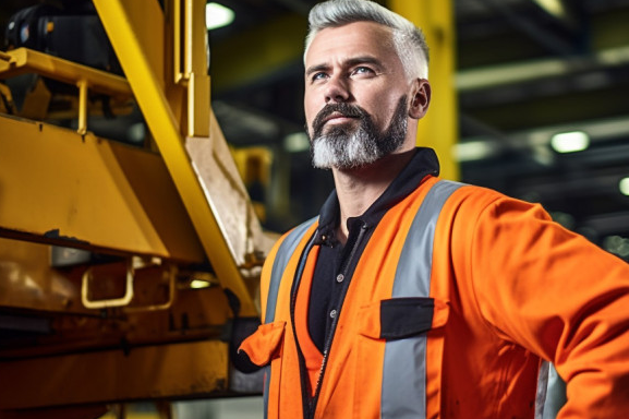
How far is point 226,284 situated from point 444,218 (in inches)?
93.0

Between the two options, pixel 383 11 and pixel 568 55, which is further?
pixel 568 55

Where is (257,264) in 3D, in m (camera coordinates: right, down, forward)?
(-0.23, 0.23, 4.30)

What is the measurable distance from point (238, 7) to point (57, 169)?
29.8 feet

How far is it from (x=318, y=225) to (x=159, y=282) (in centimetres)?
250

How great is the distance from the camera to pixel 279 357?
7.22ft

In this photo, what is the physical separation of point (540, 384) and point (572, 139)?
46.9 ft

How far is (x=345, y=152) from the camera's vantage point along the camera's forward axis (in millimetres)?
2152

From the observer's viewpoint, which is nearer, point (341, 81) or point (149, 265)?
point (341, 81)

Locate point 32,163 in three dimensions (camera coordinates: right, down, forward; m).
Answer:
(-0.99, -0.16, 3.69)

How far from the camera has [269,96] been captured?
1548 cm

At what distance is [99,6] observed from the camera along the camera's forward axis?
12.8 feet

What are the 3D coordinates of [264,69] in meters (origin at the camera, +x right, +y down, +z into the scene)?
(-0.56, -1.56, 11.63)

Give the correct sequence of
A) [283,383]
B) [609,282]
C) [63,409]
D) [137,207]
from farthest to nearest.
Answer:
[63,409]
[137,207]
[283,383]
[609,282]

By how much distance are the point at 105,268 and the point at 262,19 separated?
28.0ft

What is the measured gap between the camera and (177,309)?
15.3ft

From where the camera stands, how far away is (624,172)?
1758 cm

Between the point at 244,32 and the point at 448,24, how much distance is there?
5.01 metres

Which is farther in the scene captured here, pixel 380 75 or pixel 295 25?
pixel 295 25

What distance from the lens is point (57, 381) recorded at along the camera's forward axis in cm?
492

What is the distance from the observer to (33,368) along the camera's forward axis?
16.5 ft

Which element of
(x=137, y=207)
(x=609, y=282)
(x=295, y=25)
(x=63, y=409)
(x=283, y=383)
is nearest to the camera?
(x=609, y=282)

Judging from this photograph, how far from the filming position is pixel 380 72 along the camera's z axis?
7.14ft
